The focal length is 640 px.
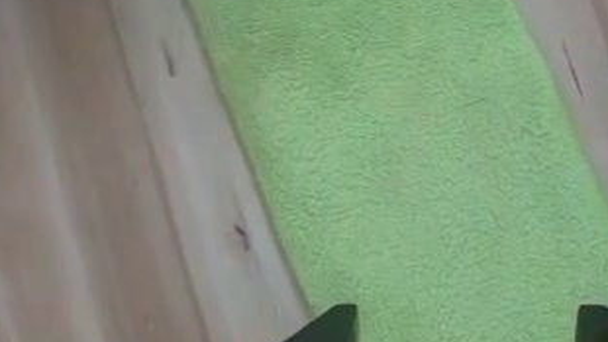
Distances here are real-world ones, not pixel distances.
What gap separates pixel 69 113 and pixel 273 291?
0.10 metres

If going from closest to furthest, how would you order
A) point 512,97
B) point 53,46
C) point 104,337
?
1. point 104,337
2. point 53,46
3. point 512,97

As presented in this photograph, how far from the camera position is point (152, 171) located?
0.26 m

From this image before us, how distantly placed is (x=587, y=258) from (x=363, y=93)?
0.419ft

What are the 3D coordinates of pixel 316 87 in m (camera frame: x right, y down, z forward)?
(0.007, -0.035, 0.279)

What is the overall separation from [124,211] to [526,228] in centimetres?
17.0

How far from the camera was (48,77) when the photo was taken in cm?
26.5

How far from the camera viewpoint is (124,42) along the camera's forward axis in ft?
0.90

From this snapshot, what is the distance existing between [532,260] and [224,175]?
0.456 feet

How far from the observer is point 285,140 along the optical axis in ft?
0.89

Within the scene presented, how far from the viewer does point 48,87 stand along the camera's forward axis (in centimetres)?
26.4

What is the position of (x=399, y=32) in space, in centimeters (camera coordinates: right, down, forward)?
(4.4, -6.3, 29.2)

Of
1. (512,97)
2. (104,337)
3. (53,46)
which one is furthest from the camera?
(512,97)

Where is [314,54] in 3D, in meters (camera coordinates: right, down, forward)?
(0.006, -0.050, 0.283)

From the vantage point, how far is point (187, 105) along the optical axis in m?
0.27

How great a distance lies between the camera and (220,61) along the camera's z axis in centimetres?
27.6

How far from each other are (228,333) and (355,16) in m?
0.15

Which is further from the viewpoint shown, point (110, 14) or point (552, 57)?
point (552, 57)

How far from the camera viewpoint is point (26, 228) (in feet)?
0.82

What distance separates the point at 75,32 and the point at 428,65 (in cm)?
14.6

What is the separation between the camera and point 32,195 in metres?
0.25

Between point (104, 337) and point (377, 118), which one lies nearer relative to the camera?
point (104, 337)
